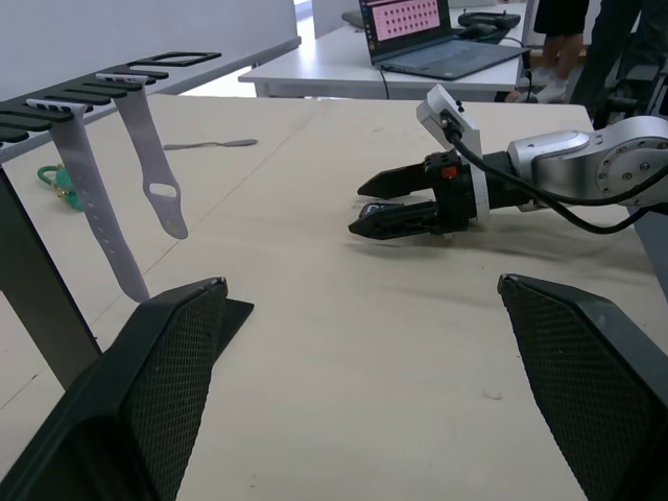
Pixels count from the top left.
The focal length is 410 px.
Compute the norm of the vector from the point at (426, 173) to the laptop near (416, 30). (in centimeters) Leave out the unit. Don't guess: give "not visible" if it isn't shown.
Answer:
107.1
In this picture, how far from the camera is the point at (287, 243) in centimeters? Leave out the unit.
Answer:
38.0
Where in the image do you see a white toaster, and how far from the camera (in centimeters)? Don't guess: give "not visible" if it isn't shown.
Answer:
not visible
